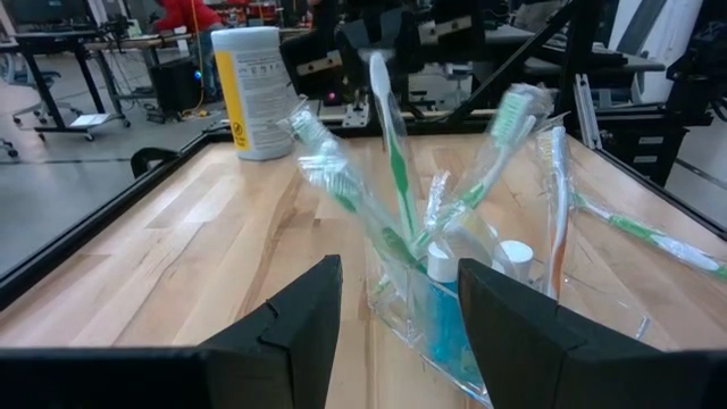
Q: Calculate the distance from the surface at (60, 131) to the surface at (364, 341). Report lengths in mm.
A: About 3947 millimetres, straight-line.
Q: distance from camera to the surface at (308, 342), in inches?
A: I'd estimate 3 inches.
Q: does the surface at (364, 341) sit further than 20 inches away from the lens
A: No.
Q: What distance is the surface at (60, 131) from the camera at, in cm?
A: Estimated at 313 centimetres.
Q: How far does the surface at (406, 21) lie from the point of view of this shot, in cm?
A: Estimated at 29 centimetres.
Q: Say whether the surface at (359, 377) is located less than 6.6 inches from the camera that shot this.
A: No.
